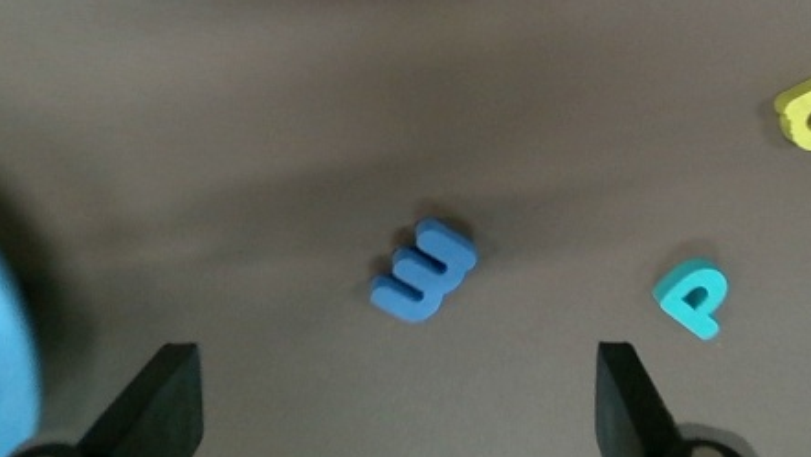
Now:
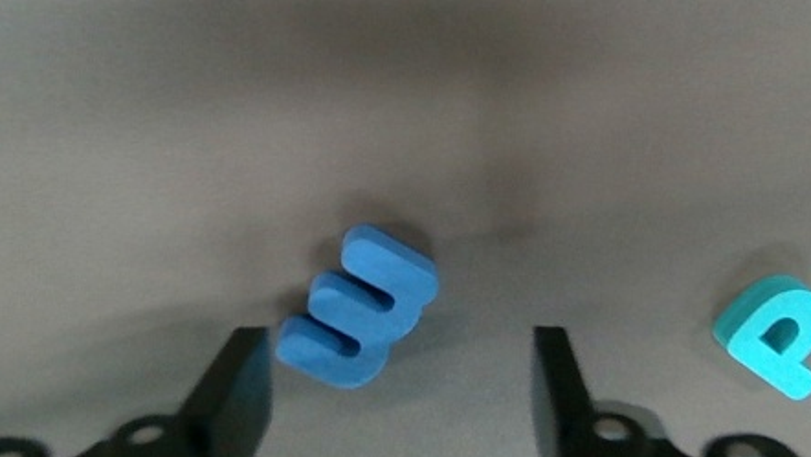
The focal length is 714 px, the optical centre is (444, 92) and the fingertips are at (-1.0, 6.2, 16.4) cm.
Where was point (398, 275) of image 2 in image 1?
[451, 252]
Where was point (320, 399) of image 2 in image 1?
[395, 328]
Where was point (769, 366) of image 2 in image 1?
[687, 317]
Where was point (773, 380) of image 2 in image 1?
[689, 326]
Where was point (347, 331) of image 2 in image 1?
[416, 286]
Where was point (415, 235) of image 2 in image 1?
[463, 227]
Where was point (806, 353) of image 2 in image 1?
[712, 310]
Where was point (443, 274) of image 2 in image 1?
[478, 250]
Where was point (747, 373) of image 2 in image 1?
[673, 321]
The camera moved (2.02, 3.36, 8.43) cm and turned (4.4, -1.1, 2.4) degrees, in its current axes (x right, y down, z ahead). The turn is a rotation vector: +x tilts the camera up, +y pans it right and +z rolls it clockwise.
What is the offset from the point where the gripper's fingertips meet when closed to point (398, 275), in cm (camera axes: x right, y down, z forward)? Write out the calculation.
Match in image 1: (451, 252)
Lens distortion: small
With the camera's turn undone = (451, 252) rotated by (-4.4, 1.1, -2.4) degrees = (473, 310)
Disparity in x = 473 - 398 = 75 px
Pixels from centre = 473 - 444 = 29 px
Depth = (focal length · move right - pixels from centre · move ahead) / disparity = (714 · 2.02 - 29 · 8.43) / 75 = (1442.28 - 244.47) / 75 = 1197.81 / 75 = 16.0 cm
Right of the camera = (x - centre x) · depth / focal length = (398 - 444) · 16.0 / 714 = -1.0 cm
Down from the camera = (y - centre y) · depth / focal length = (275 - 92) · 16.0 / 714 = 4.1 cm
Offset = (right, down, depth) - fingertips = (-1.0, 4.1, 16.0) - (-1.0, 6.2, 16.4) = (0.0, -2.1, -0.4) cm
Between the fingers? no
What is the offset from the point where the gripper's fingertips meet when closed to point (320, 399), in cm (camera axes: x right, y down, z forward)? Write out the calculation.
Match in image 1: (395, 328)
Lens distortion: small
With the camera's turn undone = (395, 328) rotated by (-4.4, 1.1, -2.4) degrees = (419, 392)
Disparity in x = 419 - 320 = 99 px
Pixels from centre = 419 - 444 = -25 px
Depth = (focal length · move right - pixels from centre · move ahead) / disparity = (714 · 2.02 - (-25) · 8.43) / 99 = (1442.28 - (-210.75)) / 99 = 1653.03 / 99 = 16.7 cm
Right of the camera = (x - centre x) · depth / focal length = (320 - 444) · 16.7 / 714 = -2.9 cm
Down from the camera = (y - centre y) · depth / focal length = (399 - 92) · 16.7 / 714 = 7.2 cm
Offset = (right, down, depth) - fingertips = (-2.9, 7.2, 16.7) - (-1.0, 6.2, 16.4) = (-1.9, 1.0, 0.3) cm
Between the fingers? yes
